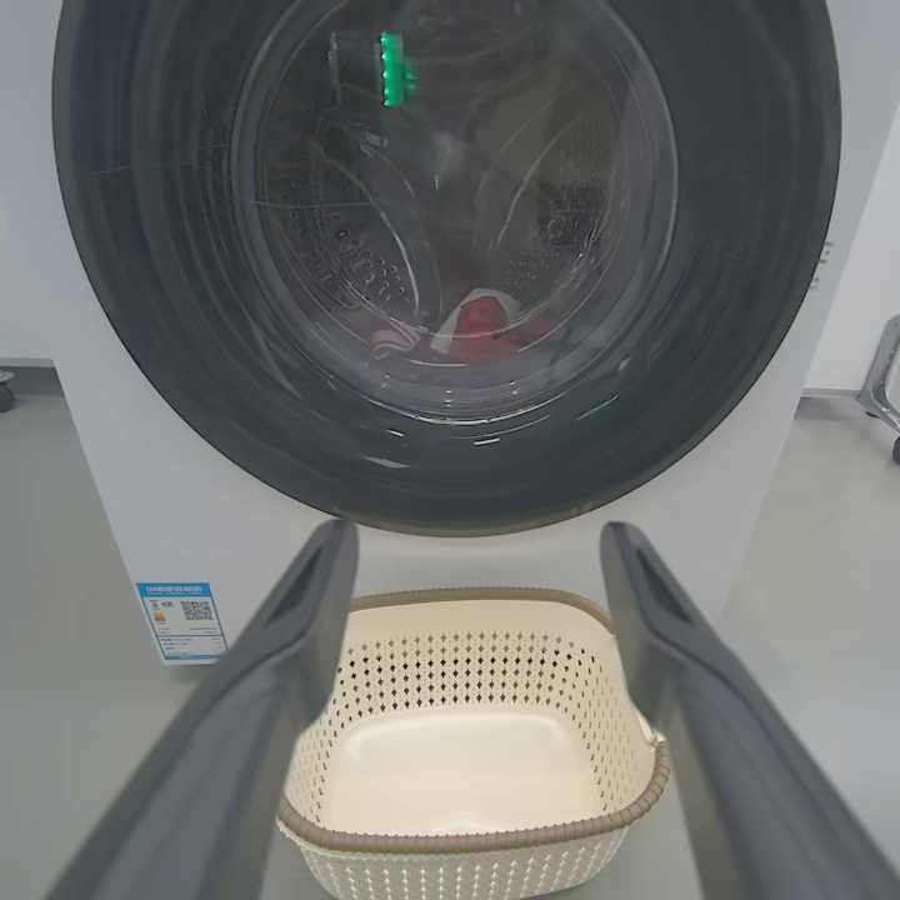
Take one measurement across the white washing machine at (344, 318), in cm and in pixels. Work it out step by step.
Actual span ≈ 53.3 cm
Edge pixels: (44, 318), (823, 318)
Apparent span = 823 - 44 = 779 px
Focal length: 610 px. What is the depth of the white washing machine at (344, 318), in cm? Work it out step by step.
Distance = focal length * actual span / apparent span = 610 * 53.3 / 779 = 41.7 cm
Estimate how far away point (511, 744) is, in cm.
53.6
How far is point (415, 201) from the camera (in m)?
0.445
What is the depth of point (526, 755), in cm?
52.9
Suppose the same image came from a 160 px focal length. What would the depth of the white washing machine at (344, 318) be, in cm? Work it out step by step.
Distance = focal length * actual span / apparent span = 160 * 53.3 / 779 = 10.9 cm
